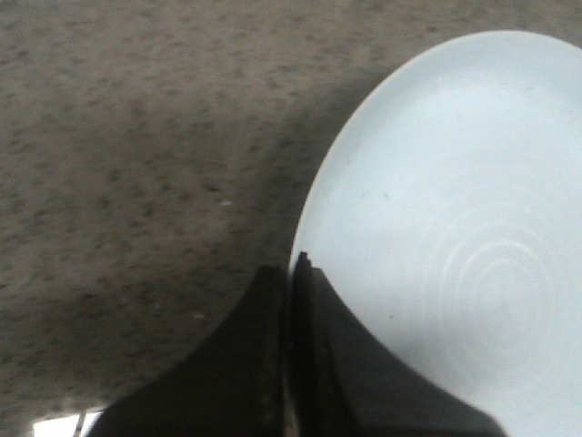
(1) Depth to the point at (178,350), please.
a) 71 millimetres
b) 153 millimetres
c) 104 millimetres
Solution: b)
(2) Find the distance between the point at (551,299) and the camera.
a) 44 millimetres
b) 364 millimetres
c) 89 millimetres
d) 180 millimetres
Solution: d)
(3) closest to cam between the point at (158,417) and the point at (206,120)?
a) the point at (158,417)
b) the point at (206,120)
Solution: a)
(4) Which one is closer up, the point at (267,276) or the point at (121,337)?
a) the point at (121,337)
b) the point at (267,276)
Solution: b)
